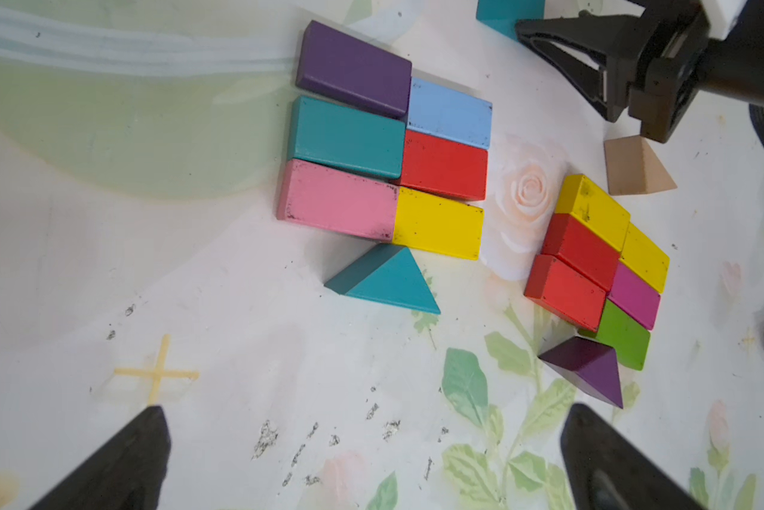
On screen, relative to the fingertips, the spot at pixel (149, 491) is lower.
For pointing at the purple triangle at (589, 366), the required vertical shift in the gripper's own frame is down.
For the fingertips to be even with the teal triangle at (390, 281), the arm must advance 10 cm.
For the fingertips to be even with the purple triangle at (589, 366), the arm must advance 12 cm.
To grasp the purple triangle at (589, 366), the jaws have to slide right.
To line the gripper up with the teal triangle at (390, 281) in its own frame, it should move 1 cm right and 3 cm down.
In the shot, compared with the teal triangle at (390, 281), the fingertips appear lower.
